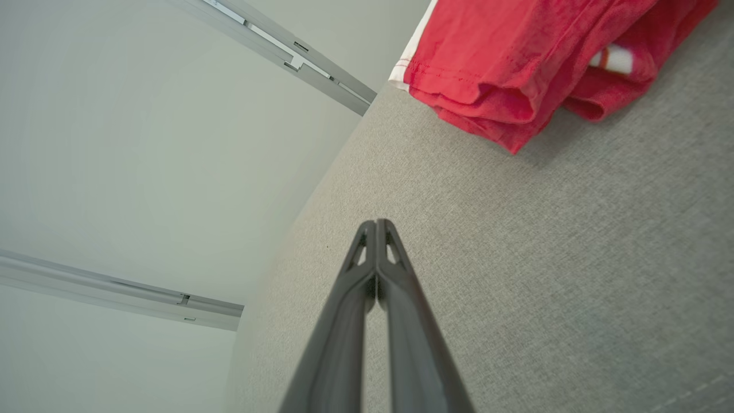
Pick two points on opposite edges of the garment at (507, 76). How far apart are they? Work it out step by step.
Actual size ≈ 16.3 cm
Endpoints: (390, 76), (655, 76)
Size in the image = 655 − 390 = 265 px
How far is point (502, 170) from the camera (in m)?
0.19
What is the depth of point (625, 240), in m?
0.13
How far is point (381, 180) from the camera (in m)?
0.31
